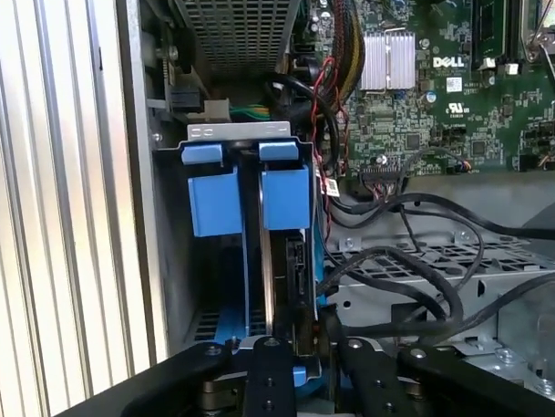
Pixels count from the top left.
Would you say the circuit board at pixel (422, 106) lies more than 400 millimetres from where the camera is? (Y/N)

N

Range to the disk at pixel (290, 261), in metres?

It's roughly 0.168 metres from the lens.

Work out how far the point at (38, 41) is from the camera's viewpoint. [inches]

Depth: 11.1 inches.

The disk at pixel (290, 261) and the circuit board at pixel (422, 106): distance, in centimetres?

The distance is about 20.3 centimetres.

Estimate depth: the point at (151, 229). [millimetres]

Close to 146 millimetres.

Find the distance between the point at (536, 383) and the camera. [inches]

Estimated at 7.5 inches.

